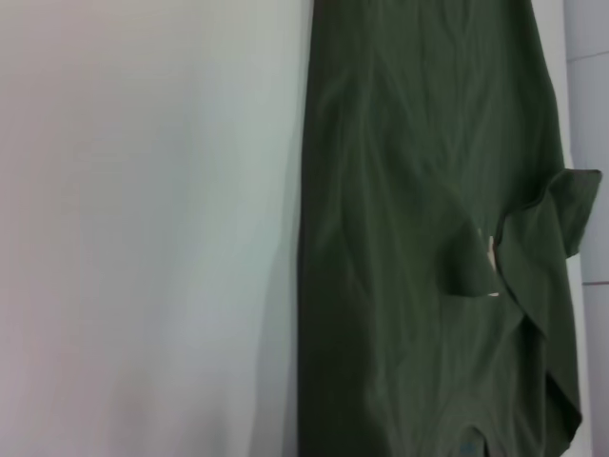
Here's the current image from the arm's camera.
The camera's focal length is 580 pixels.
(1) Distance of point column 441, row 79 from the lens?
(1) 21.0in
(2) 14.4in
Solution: 2
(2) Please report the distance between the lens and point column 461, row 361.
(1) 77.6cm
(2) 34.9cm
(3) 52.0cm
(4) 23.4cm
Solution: 2
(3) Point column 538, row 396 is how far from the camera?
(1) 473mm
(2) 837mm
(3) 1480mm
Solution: 1
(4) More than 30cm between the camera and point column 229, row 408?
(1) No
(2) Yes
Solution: 1
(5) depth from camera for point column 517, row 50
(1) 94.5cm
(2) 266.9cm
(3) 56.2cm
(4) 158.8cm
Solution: 3
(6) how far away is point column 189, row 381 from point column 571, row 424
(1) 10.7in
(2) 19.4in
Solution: 2
